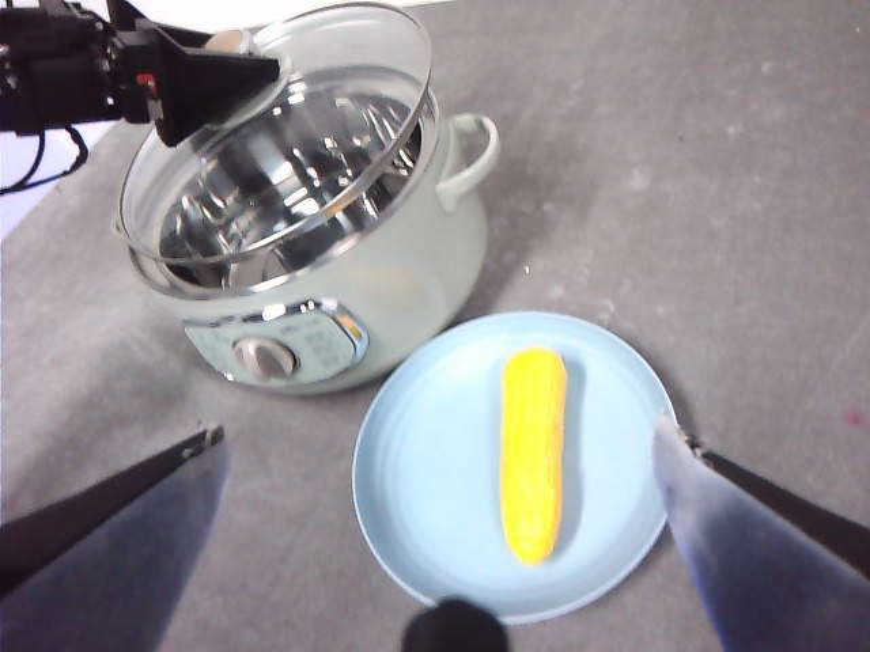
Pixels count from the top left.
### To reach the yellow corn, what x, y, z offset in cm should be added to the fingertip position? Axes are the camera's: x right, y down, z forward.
(5.6, 0.7, 24.2)

